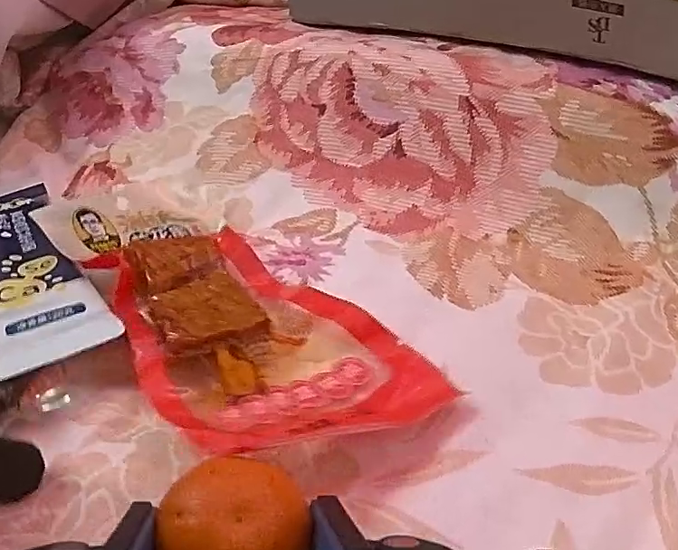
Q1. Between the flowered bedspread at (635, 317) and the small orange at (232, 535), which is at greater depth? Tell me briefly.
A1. The flowered bedspread.

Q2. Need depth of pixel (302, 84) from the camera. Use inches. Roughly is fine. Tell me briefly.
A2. Somewhere near 12 in.

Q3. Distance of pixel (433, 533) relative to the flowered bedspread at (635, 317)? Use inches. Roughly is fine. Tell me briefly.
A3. Around 5 in.

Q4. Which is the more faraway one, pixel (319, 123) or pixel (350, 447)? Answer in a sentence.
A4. I think pixel (319, 123).

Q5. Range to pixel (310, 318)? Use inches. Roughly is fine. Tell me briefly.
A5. Somewhere near 9 in.

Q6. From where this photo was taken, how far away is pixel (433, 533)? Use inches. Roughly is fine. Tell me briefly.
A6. Around 6 in.

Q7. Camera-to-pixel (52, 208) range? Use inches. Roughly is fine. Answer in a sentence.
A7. It's 11 in away.

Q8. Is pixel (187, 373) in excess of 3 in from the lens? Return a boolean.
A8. true

